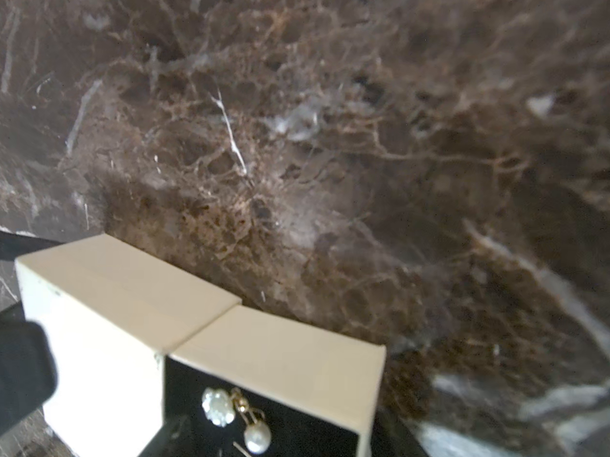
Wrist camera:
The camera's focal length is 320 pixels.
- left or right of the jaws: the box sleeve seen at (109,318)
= left
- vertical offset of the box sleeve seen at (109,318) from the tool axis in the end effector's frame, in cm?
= up 2.5
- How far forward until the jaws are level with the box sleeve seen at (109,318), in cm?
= 1.6
